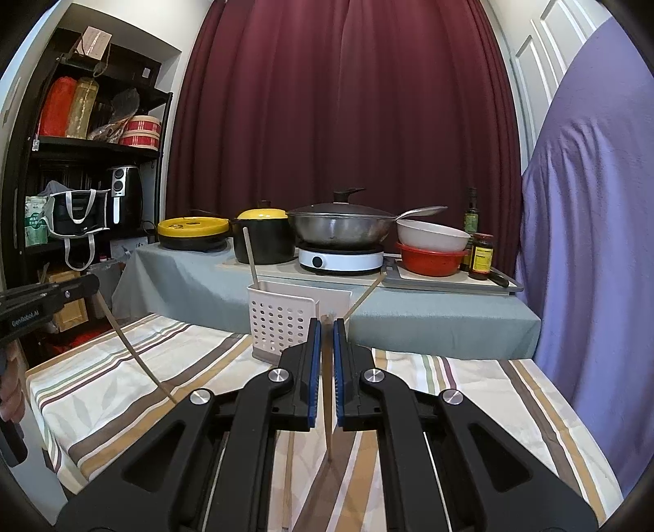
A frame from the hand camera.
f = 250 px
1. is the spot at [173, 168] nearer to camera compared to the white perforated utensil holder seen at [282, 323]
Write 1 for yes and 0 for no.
0
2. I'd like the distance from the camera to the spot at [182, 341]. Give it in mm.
488 mm.
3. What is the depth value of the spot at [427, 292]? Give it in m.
0.607 m.
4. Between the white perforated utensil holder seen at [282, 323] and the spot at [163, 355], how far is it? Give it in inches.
10.8 in.
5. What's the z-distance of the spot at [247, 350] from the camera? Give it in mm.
493 mm.
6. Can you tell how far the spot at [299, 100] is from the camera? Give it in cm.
100.3 cm.
